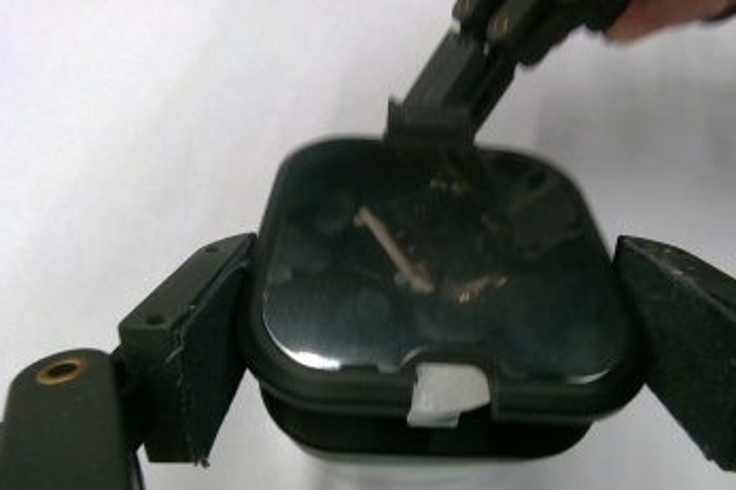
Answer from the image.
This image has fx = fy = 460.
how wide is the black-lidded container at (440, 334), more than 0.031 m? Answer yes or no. Yes.
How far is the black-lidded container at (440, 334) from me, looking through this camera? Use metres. Roughly 0.080 m.
